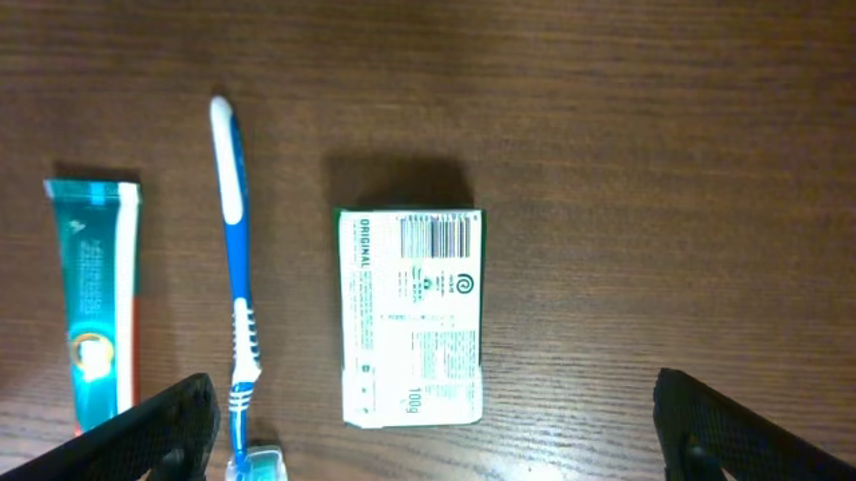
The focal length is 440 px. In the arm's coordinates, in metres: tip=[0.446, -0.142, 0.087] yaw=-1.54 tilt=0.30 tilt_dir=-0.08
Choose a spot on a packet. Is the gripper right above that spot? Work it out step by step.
Packet: pixel (409, 317)
Going straight down, the gripper lands at: (418, 306)
Gap right in the image ~ -0.003 m
Gap up in the image ~ -0.004 m
Image right, in the arm's axes = (cos(yaw), sin(yaw)) = (cos(-1.54), sin(-1.54)) = (0.031, -1.000)
Image up, in the arm's axes = (-sin(yaw), cos(yaw)) = (1.000, 0.031)
Move = gap right * image right + gap up * image up = -0.003 * (0.031, -1.000) + (-0.004) * (1.000, 0.031) = (-0.004, 0.003) m
Target = tip + move = (0.446, -0.142) + (-0.004, 0.003) = (0.442, -0.139) m
Distance to move = sqrt((-0.004)**2 + 0.003**2) = 0.005 m
Lined up (within 0.02 m)? 0.005 < 0.02, so yes
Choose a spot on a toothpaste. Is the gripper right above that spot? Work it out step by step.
Toothpaste: pixel (103, 307)
Going straight down, the gripper lands at: (418, 306)
Gap right in the image ~ -0.128 m
Gap up in the image ~ -0.005 m
Image right, in the arm's axes = (cos(yaw), sin(yaw)) = (cos(-1.54), sin(-1.54)) = (0.031, -1.000)
Image up, in the arm's axes = (-sin(yaw), cos(yaw)) = (1.000, 0.031)
Move = gap right * image right + gap up * image up = -0.128 * (0.031, -1.000) + (-0.005) * (1.000, 0.031) = (-0.009, 0.128) m
Target = tip + move = (0.446, -0.142) + (-0.009, 0.128) = (0.437, -0.014) m
Distance to move = sqrt((-0.009)**2 + 0.128**2) = 0.128 m
Lined up (within 0.02 m)? 0.128 >= 0.02, so no
